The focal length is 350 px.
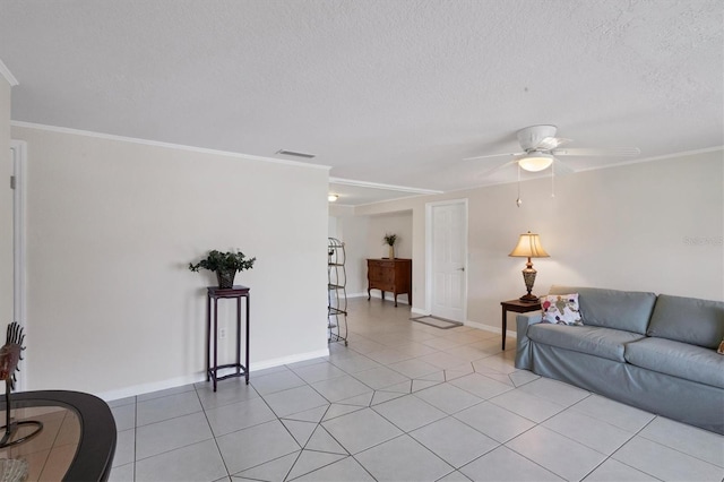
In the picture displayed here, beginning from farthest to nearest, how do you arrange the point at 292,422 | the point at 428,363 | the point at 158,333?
the point at 428,363
the point at 158,333
the point at 292,422

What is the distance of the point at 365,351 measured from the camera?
171 inches

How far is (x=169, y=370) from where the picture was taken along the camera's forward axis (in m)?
3.25

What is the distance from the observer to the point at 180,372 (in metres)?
3.30

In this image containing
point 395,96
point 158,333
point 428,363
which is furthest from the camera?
point 428,363

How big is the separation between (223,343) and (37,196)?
1.94m

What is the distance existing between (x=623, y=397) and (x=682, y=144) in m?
2.30

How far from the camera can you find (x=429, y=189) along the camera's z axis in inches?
227

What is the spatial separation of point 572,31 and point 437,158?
2179mm

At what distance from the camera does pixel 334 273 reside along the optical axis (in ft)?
26.0

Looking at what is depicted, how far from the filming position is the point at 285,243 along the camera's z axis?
153 inches

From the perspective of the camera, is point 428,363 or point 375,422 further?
point 428,363

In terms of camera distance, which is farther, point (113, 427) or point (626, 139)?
point (626, 139)

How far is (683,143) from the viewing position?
3143 mm

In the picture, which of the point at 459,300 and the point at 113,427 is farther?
the point at 459,300

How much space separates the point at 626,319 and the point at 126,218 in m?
4.77

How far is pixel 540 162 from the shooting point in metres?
2.78

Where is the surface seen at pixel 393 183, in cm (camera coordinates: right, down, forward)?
(46, -84, 523)

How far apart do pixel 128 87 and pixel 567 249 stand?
183 inches

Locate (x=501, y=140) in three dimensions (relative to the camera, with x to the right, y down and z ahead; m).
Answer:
(1.18, -0.84, 2.98)

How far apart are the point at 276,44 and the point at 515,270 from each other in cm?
438

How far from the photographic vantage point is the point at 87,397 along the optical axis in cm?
121

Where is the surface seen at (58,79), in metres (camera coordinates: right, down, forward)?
(-1.68, -0.89, 1.96)
